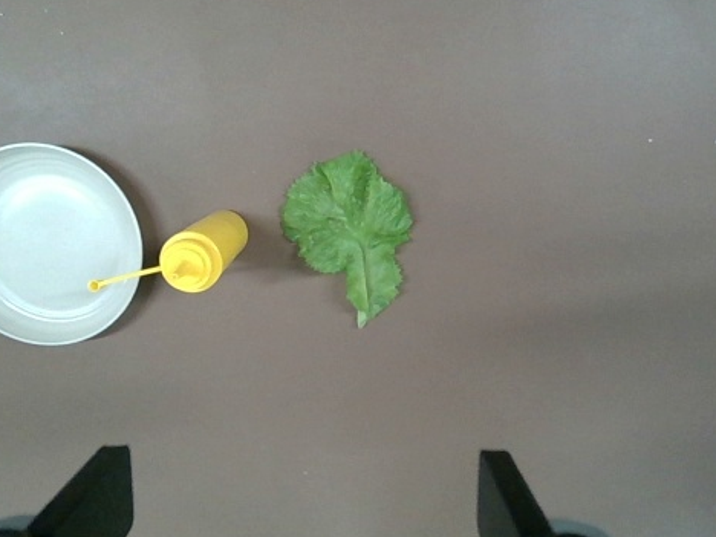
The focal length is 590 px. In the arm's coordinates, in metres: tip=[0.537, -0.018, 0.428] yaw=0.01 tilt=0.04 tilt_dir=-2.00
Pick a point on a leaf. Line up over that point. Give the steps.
Leaf: pixel (348, 219)
Spot straight below the gripper: (342, 244)
Error right in the image ≈ 0.005 m
Error up in the image ≈ 0.024 m
Image right, in the arm's axes = (cos(yaw), sin(yaw)) = (cos(0.01), sin(0.01)) = (1.000, 0.010)
Image up, in the arm's axes = (-sin(yaw), cos(yaw)) = (-0.010, 1.000)
Move = error right * image right + error up * image up = 0.005 * (1.000, 0.010) + 0.024 * (-0.010, 1.000) = (0.005, 0.024) m
New position = tip + move = (0.537, -0.018) + (0.005, 0.024) = (0.542, 0.006) m
Distance to move = sqrt(0.005^2 + 0.024^2) = 0.025 m
Lined up before the move (within 0.02 m)? 0.025 >= 0.02, so no
